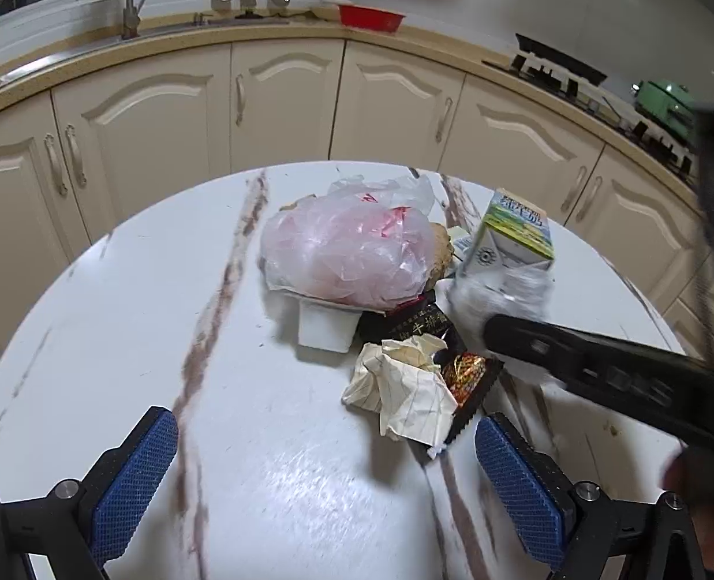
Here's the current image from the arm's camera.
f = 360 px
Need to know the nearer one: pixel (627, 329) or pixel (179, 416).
pixel (179, 416)
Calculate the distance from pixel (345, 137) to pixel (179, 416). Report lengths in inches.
45.8 inches
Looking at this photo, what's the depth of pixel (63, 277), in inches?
7.6 inches
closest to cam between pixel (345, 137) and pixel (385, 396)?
pixel (385, 396)
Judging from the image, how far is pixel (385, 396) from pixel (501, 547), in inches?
3.8 inches
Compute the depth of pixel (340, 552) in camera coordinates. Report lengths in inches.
4.9 inches
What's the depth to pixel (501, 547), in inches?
5.2 inches
